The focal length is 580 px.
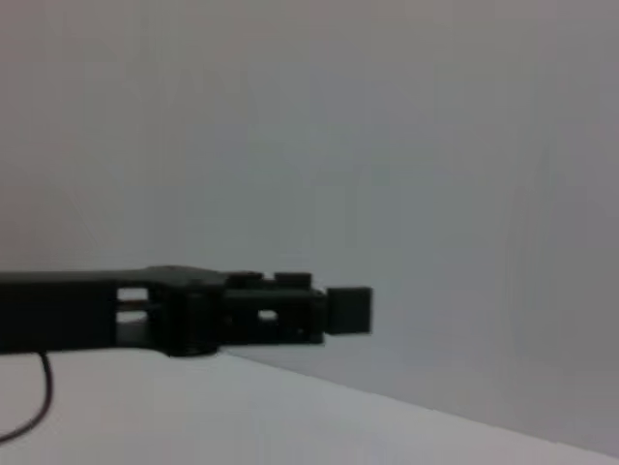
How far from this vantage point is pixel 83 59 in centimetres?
70.5

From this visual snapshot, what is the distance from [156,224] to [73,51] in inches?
9.27

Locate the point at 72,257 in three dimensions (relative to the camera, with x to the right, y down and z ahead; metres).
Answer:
(-0.322, 0.031, 0.781)

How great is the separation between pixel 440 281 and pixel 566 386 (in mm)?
122

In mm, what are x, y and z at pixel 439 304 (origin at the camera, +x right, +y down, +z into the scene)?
(104, 60, 495)

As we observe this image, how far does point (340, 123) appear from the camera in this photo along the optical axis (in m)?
0.517

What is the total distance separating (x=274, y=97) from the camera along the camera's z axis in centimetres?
55.4

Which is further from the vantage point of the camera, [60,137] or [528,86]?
[60,137]

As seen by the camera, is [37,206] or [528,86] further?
[37,206]

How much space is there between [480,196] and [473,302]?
8.8cm

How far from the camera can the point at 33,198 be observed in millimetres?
808

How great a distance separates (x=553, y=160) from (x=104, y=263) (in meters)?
0.551

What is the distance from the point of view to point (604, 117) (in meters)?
0.399

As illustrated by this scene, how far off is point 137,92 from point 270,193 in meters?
0.213

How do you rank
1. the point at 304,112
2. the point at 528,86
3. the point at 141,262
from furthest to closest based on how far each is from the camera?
the point at 141,262 → the point at 304,112 → the point at 528,86

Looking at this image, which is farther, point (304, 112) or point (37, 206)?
point (37, 206)

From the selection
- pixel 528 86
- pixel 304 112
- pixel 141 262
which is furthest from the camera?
pixel 141 262

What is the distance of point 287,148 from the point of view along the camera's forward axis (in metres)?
0.556

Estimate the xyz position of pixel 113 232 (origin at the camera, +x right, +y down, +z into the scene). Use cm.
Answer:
(-25.0, -0.2, 72.9)

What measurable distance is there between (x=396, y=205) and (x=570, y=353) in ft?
0.577

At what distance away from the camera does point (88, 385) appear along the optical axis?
592mm

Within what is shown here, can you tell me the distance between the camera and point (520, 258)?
44.9 centimetres

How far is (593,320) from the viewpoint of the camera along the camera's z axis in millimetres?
427
